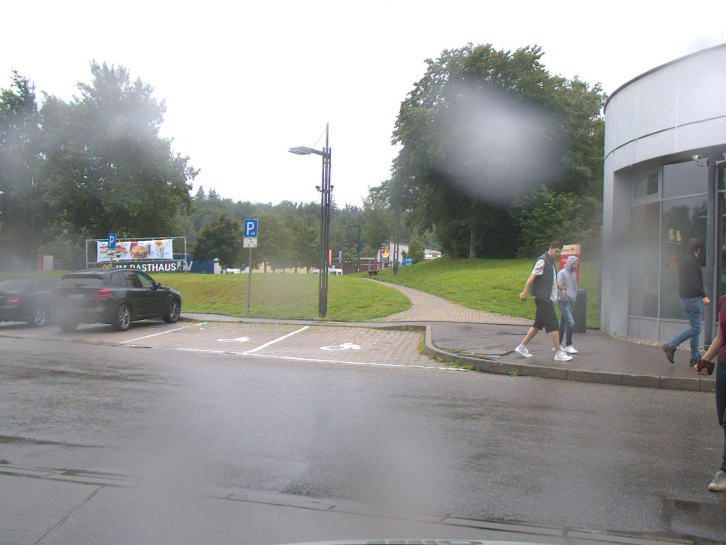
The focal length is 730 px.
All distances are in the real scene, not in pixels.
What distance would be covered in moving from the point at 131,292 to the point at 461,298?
40.2ft

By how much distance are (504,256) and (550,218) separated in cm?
912

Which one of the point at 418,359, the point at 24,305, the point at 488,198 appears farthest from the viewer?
the point at 488,198

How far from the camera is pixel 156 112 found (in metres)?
54.2

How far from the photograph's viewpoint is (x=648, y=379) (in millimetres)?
10001

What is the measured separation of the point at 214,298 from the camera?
29757 millimetres

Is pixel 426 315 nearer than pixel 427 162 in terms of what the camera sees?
Yes

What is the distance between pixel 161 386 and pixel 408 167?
120 feet

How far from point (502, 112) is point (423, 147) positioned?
483 centimetres

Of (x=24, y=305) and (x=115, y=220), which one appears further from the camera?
(x=115, y=220)

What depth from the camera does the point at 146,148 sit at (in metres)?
50.9

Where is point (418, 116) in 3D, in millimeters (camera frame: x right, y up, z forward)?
(3277, 8804, 43330)

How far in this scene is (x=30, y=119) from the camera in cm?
5202

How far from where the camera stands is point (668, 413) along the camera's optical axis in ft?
26.8

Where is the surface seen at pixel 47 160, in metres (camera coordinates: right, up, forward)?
(-22.78, 7.71, 53.68)

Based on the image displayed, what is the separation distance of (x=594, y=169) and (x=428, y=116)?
1057cm

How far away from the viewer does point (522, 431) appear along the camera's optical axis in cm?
1192

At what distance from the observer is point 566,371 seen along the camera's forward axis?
35.0 feet

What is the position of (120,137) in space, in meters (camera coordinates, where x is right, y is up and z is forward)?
(-16.04, 8.52, 49.05)

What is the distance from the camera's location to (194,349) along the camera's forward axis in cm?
1541

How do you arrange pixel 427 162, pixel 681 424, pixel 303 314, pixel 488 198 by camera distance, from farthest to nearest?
pixel 488 198 → pixel 427 162 → pixel 303 314 → pixel 681 424

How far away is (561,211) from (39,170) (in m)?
36.1

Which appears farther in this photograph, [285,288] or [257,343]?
[285,288]
